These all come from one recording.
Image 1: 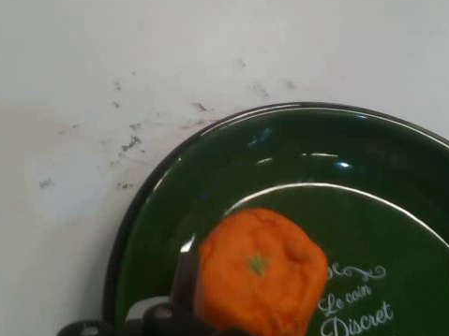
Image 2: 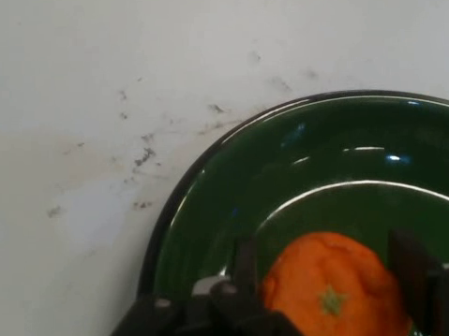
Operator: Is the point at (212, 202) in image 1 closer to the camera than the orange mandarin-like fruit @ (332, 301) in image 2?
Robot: No
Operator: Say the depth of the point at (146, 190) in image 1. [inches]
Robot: Around 9.8 inches
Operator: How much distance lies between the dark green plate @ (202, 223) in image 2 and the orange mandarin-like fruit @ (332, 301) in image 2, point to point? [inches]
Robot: Around 3.0 inches
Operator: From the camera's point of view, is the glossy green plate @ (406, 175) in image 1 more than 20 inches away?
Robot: No
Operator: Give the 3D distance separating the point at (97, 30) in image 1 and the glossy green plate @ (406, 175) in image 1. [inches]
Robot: Around 7.8 inches
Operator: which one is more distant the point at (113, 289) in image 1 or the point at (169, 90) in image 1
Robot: The point at (169, 90) in image 1
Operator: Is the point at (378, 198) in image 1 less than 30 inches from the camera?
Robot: Yes
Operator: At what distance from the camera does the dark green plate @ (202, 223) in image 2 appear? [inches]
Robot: Around 9.0 inches
